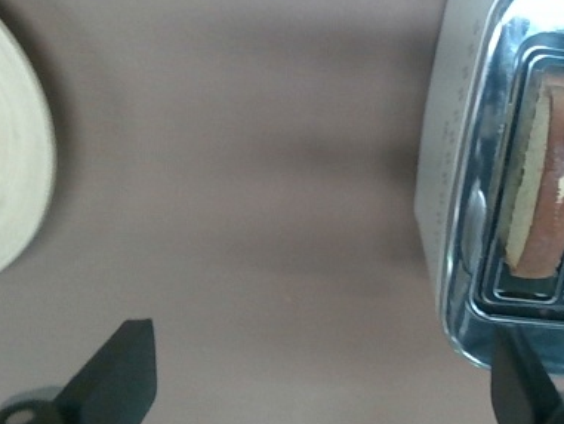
### aim check on the toaster @ 474,143, tolerance 4 centimetres
[A] No [B] Yes
[A] No

### how far ahead along the gripper direction is the toaster @ 474,143
[A] 15.2 centimetres [B] 10.7 centimetres
[A] 15.2 centimetres

